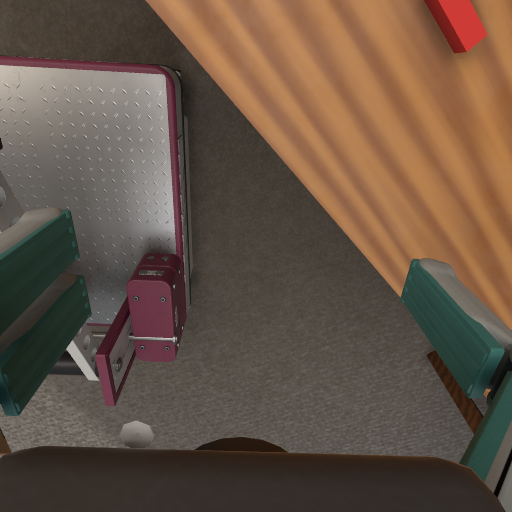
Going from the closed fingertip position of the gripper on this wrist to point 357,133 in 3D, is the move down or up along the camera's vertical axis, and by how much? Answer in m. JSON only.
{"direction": "up", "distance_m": 0.151}

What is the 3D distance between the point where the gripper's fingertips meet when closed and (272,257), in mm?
1217

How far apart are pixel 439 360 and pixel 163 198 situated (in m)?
1.330

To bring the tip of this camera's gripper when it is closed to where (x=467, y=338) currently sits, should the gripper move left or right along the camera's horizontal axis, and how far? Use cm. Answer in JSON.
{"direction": "right", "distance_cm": 6.1}

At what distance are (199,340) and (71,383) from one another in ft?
2.195

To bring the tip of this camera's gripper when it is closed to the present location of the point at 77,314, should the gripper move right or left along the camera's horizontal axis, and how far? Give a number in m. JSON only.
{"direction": "left", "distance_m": 0.061}

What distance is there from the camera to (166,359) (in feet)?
3.466

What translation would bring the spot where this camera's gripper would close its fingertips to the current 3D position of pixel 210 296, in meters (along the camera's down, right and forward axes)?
(0.158, -0.180, 1.297)

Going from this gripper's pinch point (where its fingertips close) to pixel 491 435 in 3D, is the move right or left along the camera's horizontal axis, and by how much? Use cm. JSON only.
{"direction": "right", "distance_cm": 4.8}

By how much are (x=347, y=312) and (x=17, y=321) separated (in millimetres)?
1457

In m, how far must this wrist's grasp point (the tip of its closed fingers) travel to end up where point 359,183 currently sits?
0.355

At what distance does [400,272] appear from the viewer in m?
0.509

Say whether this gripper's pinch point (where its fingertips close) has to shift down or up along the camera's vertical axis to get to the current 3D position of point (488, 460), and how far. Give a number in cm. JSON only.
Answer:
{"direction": "down", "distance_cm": 3.0}

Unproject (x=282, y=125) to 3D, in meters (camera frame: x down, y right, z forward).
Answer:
(-0.152, 0.031, 0.413)

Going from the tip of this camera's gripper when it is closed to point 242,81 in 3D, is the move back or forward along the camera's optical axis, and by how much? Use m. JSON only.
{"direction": "forward", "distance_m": 0.258}

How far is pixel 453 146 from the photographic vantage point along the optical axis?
42.6cm

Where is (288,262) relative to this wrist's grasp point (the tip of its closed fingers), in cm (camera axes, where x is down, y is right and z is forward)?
(1.9, 12.9, 122.6)

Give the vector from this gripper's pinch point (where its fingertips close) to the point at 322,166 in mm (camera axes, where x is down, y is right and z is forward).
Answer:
(-116, 86, 303)

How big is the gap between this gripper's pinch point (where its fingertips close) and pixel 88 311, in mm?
63

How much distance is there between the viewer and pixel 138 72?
2.753ft
